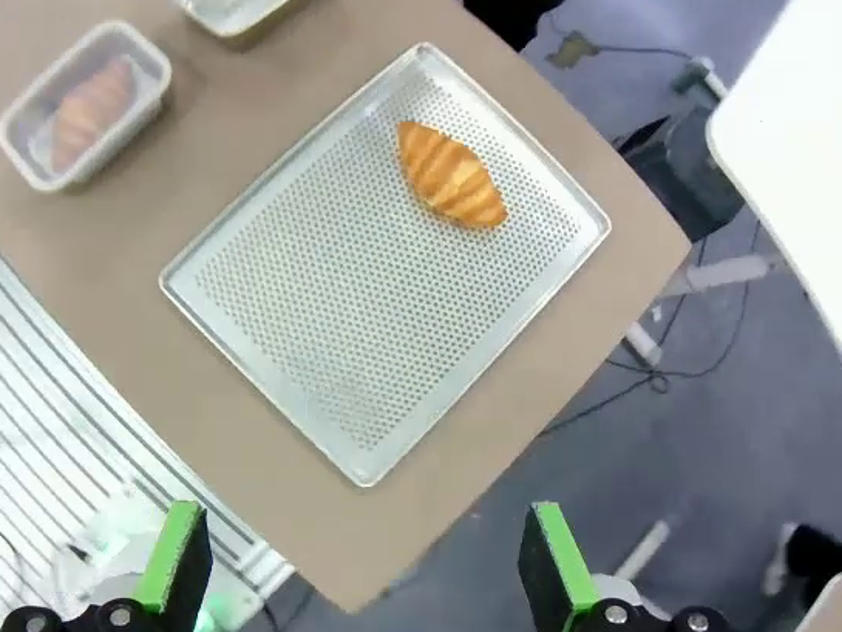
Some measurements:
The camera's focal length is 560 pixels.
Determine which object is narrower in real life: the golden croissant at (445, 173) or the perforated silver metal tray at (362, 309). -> The golden croissant
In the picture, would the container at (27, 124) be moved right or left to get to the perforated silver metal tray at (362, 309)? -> Right
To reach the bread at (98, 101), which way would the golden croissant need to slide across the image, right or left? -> Left
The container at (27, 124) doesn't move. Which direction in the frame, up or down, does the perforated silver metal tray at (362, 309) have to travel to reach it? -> Up
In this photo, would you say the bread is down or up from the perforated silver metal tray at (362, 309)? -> Up
